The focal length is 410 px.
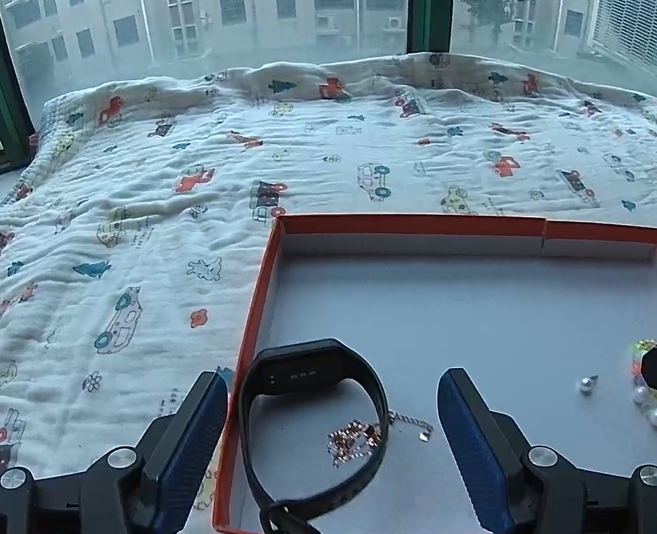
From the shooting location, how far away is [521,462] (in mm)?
72

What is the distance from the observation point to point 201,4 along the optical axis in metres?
0.419

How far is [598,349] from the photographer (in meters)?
0.207

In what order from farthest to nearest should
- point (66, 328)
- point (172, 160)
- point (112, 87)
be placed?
point (112, 87) > point (172, 160) > point (66, 328)

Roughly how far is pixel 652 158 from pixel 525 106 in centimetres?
18.5

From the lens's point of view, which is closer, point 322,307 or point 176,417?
point 176,417

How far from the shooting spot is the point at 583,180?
13.53 inches

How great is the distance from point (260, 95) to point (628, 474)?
0.511 meters

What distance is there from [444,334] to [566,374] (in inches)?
3.06

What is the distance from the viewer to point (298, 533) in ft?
0.386

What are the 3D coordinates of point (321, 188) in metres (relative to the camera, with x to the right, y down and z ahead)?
(-0.006, -0.065, 0.335)

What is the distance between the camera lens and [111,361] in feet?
0.720

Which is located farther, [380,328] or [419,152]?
[419,152]

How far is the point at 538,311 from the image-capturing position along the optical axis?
0.232m

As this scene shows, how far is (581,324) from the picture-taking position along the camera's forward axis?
8.72 inches

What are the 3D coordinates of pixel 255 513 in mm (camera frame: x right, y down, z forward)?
(-33, 110, 155)

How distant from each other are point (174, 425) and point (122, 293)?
20.7 cm

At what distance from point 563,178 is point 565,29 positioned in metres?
0.320

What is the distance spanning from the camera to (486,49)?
0.482 meters

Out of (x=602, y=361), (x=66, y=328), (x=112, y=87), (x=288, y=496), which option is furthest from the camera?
(x=112, y=87)

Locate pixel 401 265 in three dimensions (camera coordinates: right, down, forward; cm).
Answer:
(4.9, -0.1, 26.7)

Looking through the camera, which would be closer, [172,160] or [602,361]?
[602,361]

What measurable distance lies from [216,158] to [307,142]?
0.090 metres
